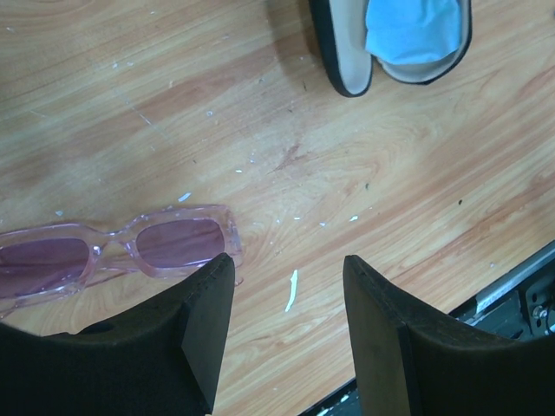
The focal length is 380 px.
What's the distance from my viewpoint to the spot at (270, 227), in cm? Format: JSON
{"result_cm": 26.2}
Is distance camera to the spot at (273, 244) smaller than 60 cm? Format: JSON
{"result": true}
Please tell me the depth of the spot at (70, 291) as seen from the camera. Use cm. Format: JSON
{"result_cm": 20.5}
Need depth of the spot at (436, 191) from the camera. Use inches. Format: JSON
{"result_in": 11.9}
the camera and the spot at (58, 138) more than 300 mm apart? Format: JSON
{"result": false}
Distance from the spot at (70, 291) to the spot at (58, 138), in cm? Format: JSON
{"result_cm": 8.4}
